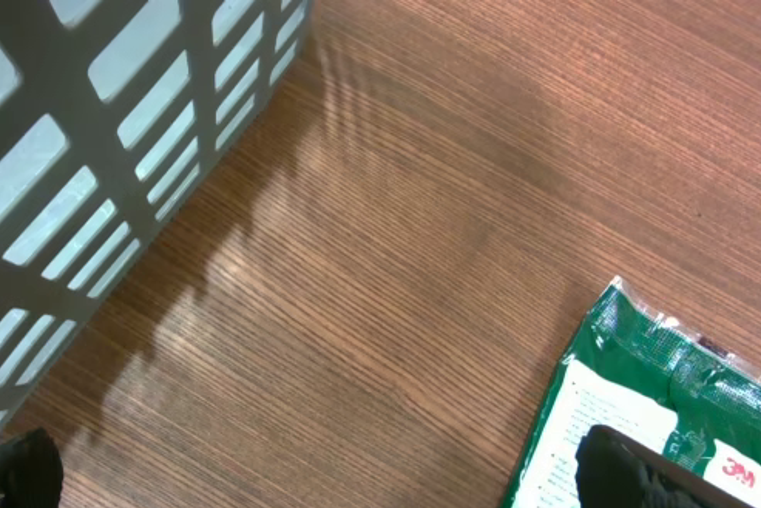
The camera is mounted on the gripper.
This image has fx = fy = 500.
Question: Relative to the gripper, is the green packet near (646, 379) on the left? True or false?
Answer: false

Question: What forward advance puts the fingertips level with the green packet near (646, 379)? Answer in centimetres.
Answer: approx. 11.8cm

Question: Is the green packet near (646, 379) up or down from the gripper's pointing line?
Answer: down

